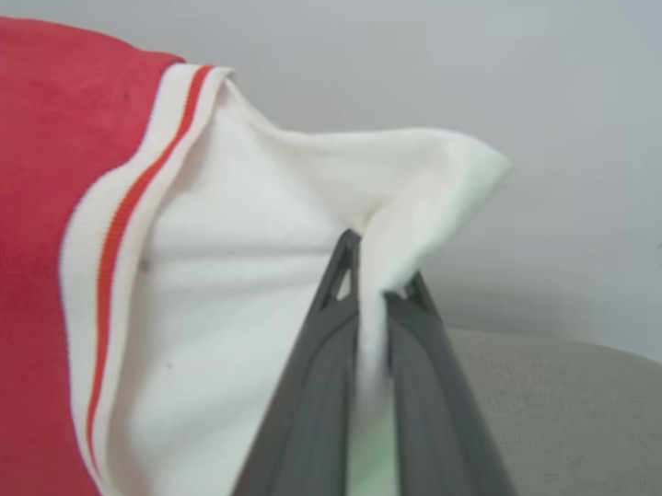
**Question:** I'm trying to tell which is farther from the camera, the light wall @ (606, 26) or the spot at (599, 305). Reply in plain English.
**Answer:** As for the light wall @ (606, 26) and the spot at (599, 305), the farther away is the spot at (599, 305).

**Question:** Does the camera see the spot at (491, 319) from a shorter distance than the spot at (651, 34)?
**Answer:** no

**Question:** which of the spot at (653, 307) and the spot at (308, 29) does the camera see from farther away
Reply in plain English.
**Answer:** Of the two, the spot at (653, 307) and the spot at (308, 29), the farther is the spot at (653, 307).

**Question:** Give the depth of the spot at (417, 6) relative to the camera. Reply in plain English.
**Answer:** The distance between the lens and the spot at (417, 6) is 35.0 cm.

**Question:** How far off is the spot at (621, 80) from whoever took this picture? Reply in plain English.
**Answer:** In this image, the depth of the spot at (621, 80) is roughly 37.3 cm.

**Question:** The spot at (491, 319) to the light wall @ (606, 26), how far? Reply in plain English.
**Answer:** The distance of the spot at (491, 319) from the light wall @ (606, 26) is about 40.4 cm.

